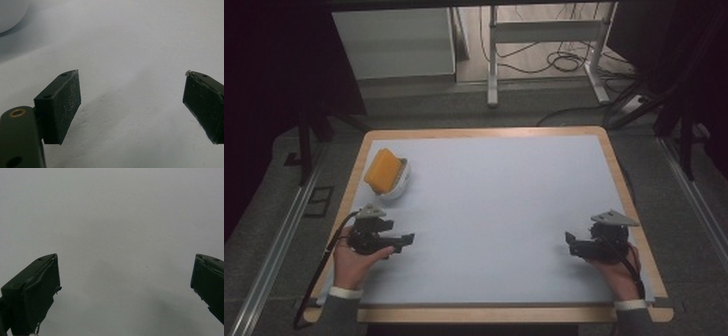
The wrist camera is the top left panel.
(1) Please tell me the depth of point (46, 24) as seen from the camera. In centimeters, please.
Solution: It's about 16.5 cm away.
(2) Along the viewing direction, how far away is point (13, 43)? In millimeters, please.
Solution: About 151 mm.
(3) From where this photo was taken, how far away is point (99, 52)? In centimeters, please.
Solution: I'd estimate 15.7 cm.
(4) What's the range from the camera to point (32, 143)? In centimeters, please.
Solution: It's 5.7 cm away.
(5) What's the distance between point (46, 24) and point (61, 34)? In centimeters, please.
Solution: Somewhere around 2.0 cm.
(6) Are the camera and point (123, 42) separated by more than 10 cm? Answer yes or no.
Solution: Yes.
